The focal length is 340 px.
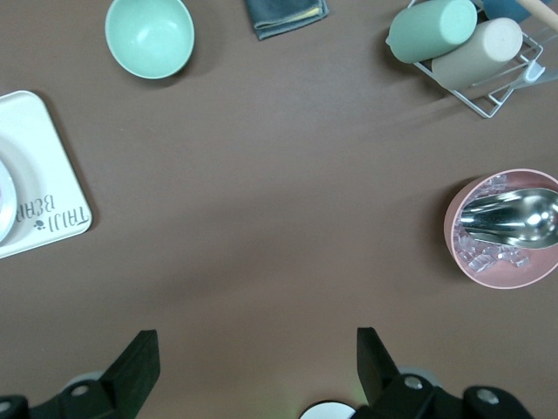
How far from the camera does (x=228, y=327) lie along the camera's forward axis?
67.2 centimetres

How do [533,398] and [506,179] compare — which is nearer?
[506,179]

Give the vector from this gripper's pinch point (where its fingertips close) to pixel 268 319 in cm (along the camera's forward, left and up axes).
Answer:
(50.3, 1.5, -15.6)

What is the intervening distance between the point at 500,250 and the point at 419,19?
409mm

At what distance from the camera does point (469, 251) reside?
59.1 cm

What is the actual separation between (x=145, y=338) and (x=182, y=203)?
50.4 centimetres

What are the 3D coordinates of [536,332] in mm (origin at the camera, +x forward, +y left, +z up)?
(662, -506, -240)

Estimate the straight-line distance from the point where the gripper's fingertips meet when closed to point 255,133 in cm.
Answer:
47.5

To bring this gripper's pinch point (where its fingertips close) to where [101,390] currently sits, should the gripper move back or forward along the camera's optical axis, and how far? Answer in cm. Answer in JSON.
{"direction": "back", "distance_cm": 5.9}

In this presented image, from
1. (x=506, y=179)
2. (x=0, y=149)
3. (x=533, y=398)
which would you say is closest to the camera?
(x=506, y=179)

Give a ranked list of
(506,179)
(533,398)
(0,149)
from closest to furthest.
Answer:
(506,179) < (0,149) < (533,398)

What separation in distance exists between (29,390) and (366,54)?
94.0 centimetres

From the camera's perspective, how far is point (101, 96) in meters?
0.585

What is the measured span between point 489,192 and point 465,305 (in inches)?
9.00

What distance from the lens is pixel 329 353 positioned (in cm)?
68.0

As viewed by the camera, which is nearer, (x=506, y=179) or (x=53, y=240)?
(x=506, y=179)

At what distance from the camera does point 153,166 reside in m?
0.609

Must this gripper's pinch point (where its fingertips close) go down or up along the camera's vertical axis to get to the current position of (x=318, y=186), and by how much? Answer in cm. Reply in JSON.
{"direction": "up", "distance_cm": 10.4}

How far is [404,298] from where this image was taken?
0.654 m

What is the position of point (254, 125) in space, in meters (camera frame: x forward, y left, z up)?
(0.592, 0.047, 0.150)

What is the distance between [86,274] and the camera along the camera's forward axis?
0.652 metres

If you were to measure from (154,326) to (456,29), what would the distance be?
0.709 meters

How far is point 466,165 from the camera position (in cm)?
60.0

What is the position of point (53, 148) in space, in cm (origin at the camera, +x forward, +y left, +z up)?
(60.2, 41.0, 11.2)

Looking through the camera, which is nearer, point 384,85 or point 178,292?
point 384,85

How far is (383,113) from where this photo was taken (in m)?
0.585

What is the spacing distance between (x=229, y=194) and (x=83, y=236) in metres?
0.294
